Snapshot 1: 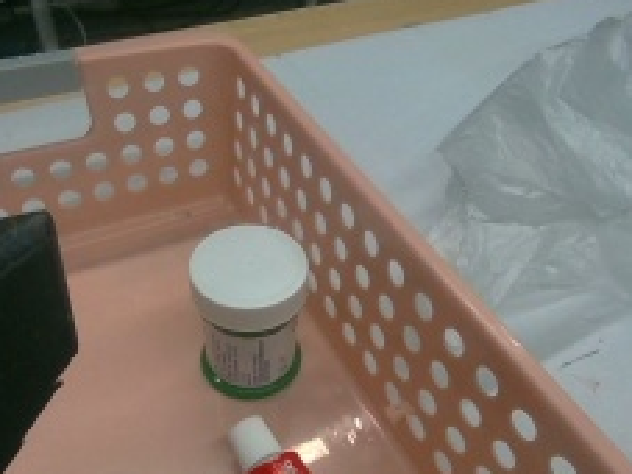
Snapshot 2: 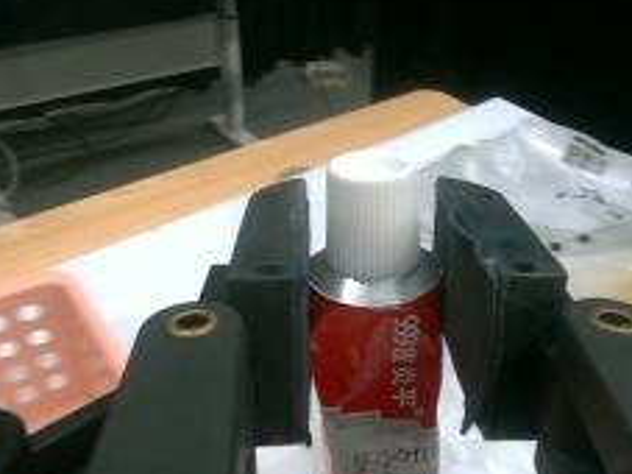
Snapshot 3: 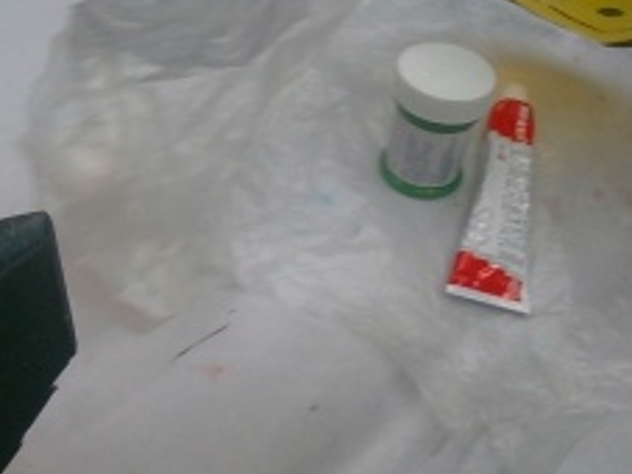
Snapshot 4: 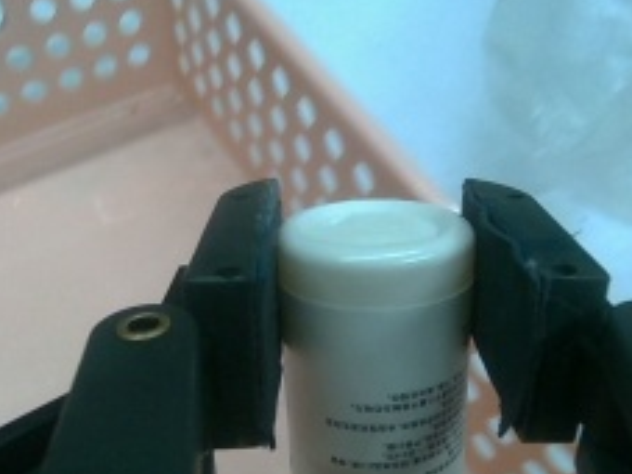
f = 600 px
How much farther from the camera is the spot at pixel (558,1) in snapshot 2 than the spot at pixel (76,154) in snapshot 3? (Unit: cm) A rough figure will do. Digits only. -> 80
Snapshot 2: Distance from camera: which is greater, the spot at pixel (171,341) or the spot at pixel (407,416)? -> spot at pixel (407,416)
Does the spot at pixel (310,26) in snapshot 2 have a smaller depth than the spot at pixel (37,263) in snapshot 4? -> no
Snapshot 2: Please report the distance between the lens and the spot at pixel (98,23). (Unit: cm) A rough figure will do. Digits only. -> 161
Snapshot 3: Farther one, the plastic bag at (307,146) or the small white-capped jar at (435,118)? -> plastic bag
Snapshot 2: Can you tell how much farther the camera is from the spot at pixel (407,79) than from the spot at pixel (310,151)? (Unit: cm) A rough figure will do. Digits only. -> 92
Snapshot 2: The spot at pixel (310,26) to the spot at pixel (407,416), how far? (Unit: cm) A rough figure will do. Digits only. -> 233
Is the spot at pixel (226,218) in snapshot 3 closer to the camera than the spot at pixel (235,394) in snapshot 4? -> no
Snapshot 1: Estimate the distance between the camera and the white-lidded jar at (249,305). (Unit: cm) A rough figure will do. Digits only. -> 19
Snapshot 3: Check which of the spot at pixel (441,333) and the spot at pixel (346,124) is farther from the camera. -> spot at pixel (346,124)
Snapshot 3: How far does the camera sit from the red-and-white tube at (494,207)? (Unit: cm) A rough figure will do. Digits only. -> 26
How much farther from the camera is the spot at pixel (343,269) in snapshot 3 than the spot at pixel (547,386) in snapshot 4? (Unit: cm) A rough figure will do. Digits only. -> 16
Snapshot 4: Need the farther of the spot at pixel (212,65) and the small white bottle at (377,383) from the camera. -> spot at pixel (212,65)
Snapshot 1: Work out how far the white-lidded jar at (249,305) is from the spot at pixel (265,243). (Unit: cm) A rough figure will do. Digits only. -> 3
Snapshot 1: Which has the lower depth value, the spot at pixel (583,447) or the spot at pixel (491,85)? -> spot at pixel (583,447)
